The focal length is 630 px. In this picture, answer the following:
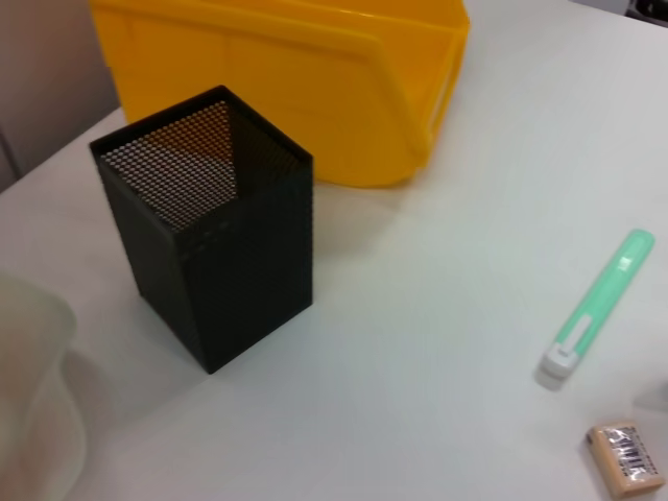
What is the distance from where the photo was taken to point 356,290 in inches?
14.37

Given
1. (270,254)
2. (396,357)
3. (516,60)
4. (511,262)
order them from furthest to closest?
1. (516,60)
2. (511,262)
3. (396,357)
4. (270,254)

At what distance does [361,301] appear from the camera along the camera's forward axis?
1.181ft

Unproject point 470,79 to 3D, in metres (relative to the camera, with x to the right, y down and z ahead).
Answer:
(0.114, -0.138, 0.508)

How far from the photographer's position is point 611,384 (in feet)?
1.077

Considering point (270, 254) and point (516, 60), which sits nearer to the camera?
point (270, 254)

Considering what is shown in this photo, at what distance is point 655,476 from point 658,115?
29.9 cm

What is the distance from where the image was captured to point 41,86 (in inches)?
18.06

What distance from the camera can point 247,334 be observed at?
1.074ft

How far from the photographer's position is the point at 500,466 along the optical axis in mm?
299

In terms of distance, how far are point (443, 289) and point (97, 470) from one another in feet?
0.665

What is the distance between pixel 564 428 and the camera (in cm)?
31.2

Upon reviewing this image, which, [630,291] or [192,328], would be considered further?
[630,291]

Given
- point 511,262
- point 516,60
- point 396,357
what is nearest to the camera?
point 396,357

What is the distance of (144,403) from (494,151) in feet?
0.940

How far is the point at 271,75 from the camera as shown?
0.362 metres

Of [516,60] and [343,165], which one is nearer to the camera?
[343,165]

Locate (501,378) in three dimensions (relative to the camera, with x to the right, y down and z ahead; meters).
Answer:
(0.090, 0.065, 0.329)

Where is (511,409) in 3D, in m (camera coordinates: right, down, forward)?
(0.092, 0.078, 0.318)

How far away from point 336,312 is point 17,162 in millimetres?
269

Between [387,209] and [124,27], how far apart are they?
0.190 m

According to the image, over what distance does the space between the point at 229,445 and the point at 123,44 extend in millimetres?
240

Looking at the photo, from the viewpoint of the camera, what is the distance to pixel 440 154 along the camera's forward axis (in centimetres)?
44.6
